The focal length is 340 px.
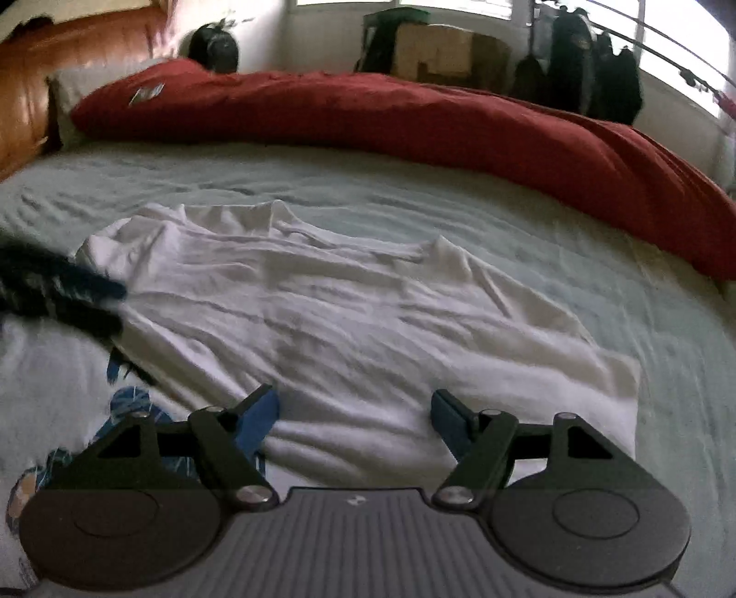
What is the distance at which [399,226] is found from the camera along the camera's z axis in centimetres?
29.4

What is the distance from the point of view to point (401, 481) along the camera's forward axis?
11.9 cm

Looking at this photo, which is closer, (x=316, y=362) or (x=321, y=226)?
(x=316, y=362)

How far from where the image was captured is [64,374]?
0.477ft

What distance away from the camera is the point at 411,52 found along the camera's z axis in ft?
3.933

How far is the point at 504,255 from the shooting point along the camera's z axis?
277mm

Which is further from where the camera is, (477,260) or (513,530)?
(477,260)

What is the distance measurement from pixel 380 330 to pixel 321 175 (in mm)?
284

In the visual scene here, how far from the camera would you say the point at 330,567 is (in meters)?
0.039

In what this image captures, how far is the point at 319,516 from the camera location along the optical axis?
50mm

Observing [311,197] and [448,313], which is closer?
[448,313]

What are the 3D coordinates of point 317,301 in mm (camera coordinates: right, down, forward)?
(-22, -8, 195)

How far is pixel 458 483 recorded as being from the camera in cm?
6.0

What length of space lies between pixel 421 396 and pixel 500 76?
1740mm

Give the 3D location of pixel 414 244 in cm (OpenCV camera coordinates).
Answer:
(4.6, -5.5, 26.1)

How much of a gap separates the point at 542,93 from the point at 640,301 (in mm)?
1147

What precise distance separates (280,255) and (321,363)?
0.105 metres
